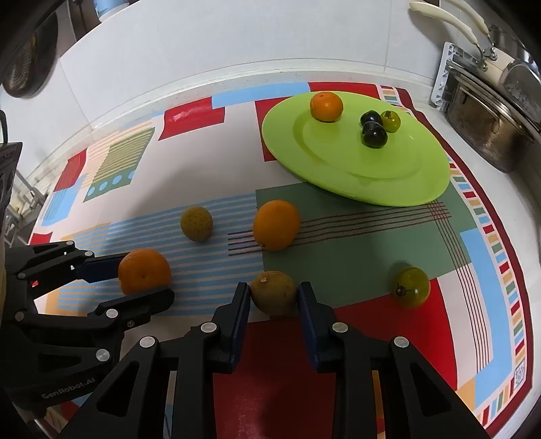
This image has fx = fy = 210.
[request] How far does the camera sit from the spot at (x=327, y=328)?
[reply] 7.9 centimetres
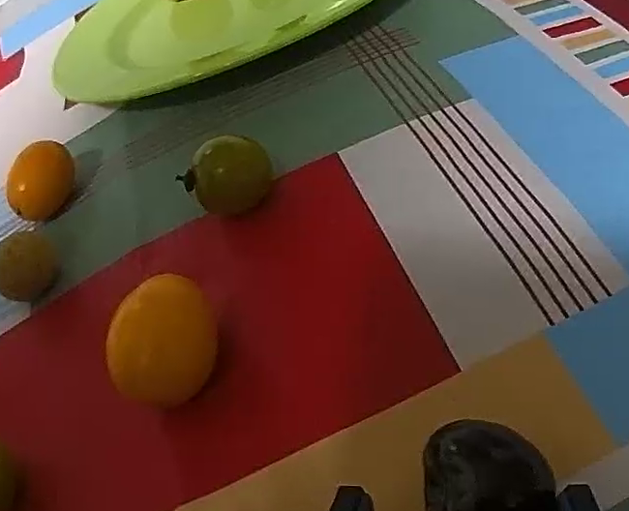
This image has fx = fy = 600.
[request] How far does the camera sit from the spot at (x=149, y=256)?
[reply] 21.2 centimetres
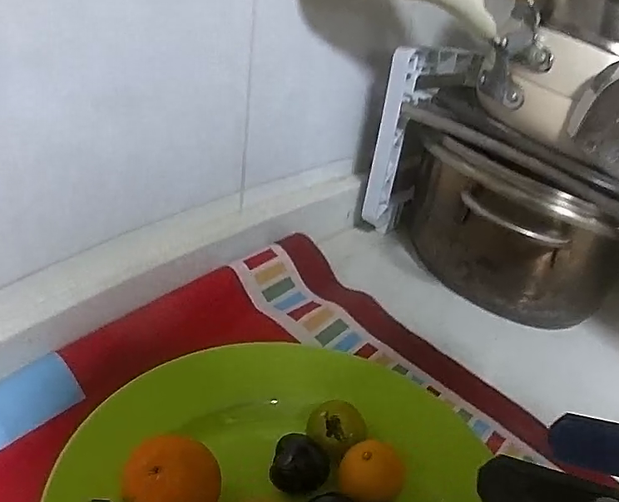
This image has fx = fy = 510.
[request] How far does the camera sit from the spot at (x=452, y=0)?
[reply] 30.2 centimetres
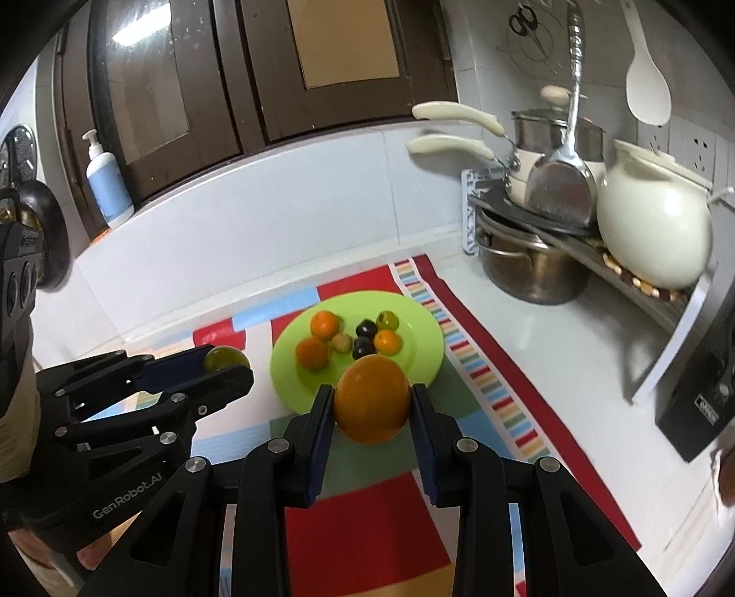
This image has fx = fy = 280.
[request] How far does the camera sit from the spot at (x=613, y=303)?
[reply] 34.8 centimetres
